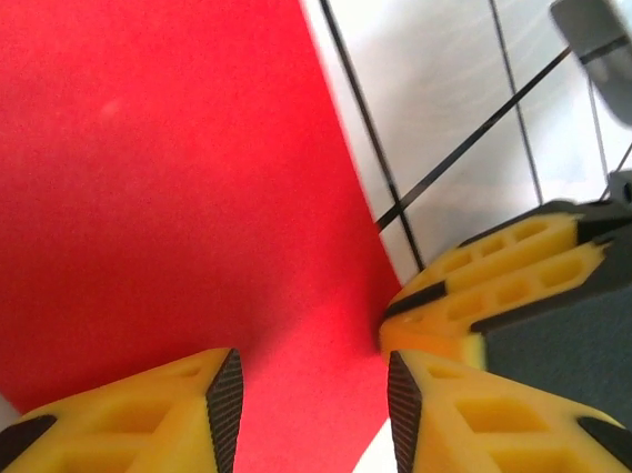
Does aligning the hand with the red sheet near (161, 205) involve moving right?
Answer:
No.
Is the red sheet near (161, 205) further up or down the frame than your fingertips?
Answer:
The red sheet near (161, 205) is further up in the frame.
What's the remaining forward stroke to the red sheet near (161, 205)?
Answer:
About 1.5 cm along the axis.
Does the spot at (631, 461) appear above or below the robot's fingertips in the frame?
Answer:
The spot at (631, 461) appears below the robot's fingertips in the frame.
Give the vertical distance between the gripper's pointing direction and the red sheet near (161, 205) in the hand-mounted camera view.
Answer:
Around 3.1 cm up, I think.
